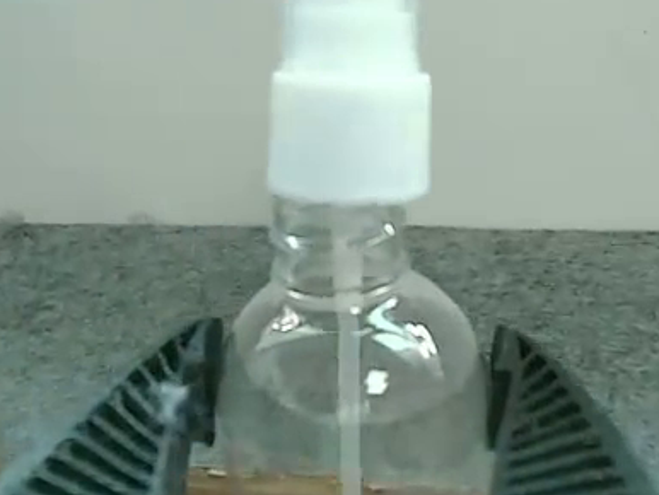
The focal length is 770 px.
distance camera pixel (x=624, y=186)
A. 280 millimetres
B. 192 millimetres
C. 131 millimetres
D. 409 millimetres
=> A
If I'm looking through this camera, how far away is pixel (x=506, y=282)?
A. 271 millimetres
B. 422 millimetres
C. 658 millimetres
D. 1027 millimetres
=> A
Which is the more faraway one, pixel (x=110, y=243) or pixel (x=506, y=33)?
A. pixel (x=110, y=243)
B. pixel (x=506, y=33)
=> A
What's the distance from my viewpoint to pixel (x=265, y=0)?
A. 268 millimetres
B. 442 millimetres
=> A
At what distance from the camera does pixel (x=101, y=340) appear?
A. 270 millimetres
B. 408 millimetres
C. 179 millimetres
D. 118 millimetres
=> A
